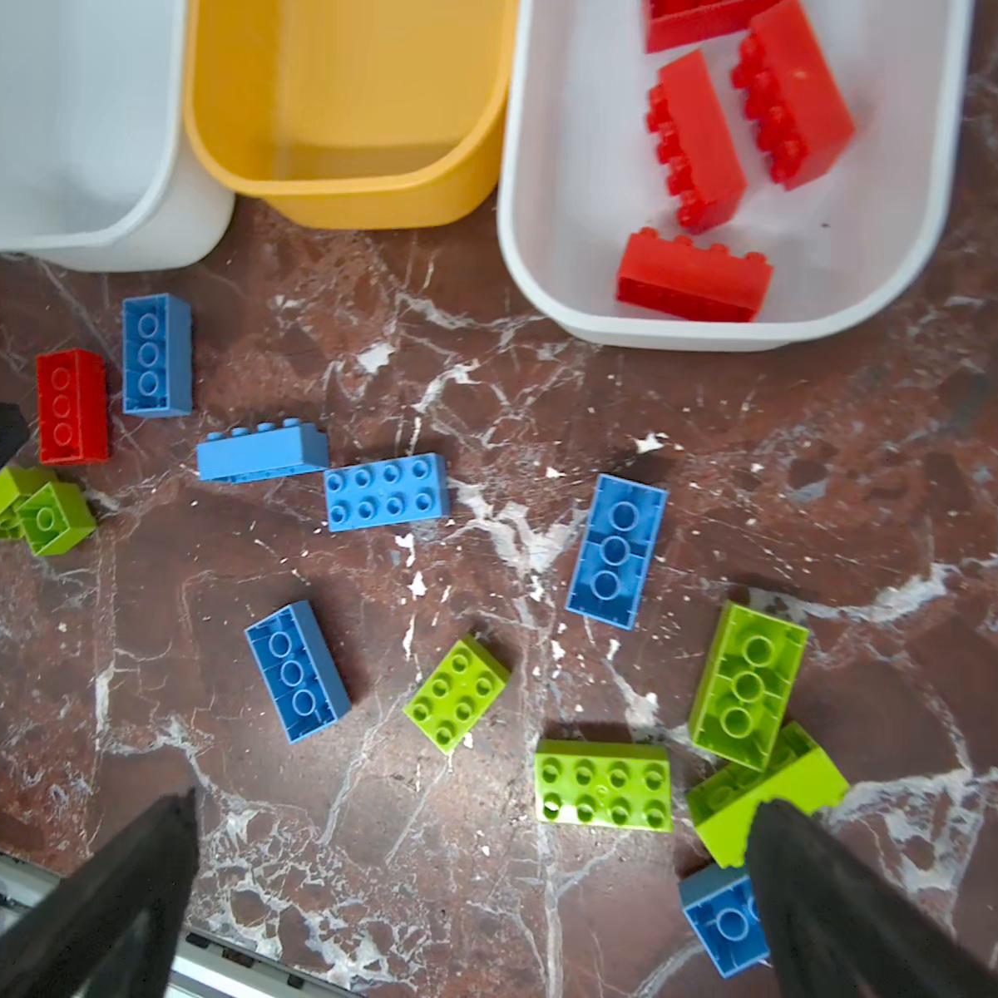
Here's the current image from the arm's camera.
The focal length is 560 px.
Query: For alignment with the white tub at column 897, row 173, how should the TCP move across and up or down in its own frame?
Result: Right by 17.7 cm, up by 9.6 cm.
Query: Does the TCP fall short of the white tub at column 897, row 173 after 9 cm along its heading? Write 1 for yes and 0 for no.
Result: 1
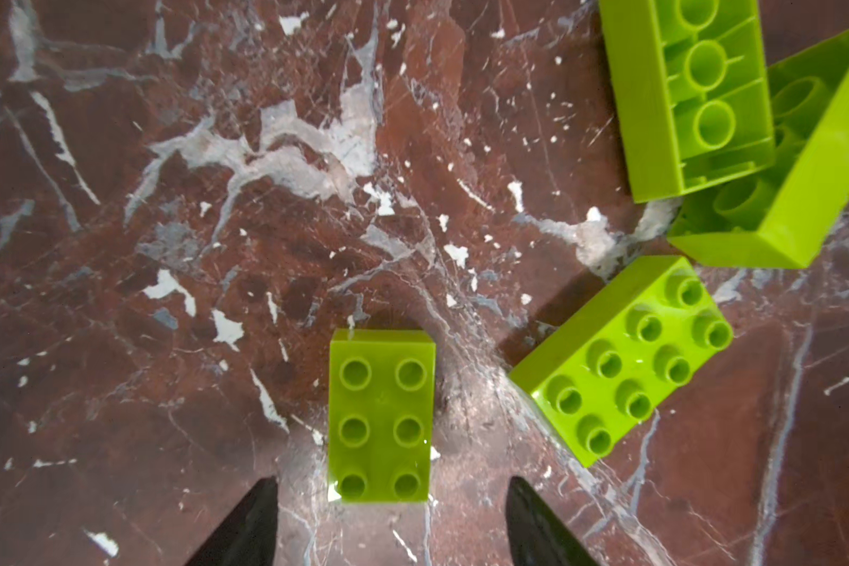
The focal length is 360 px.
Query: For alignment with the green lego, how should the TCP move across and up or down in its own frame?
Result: Left by 0.2 cm, up by 0.9 cm.
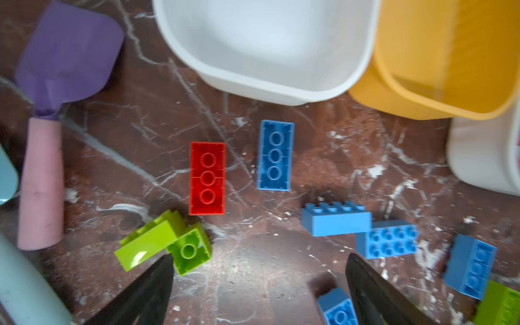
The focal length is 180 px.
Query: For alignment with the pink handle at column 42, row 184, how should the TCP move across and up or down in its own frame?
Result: Left by 17.3 cm, up by 0.6 cm.
